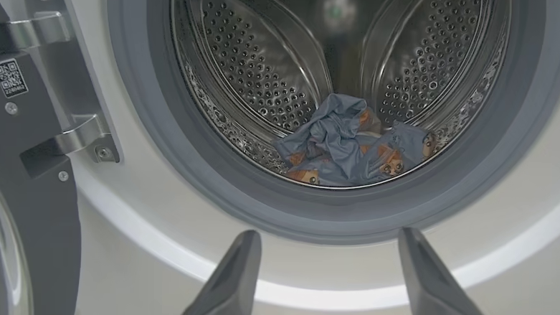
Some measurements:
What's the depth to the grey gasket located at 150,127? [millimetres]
289 millimetres, roughly.
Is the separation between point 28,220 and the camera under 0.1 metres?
no
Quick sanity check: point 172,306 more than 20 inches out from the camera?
no
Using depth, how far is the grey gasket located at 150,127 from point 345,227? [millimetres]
About 186 millimetres, straight-line.
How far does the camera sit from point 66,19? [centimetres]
Depth: 24.8 centimetres.
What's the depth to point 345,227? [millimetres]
Close to 318 millimetres.
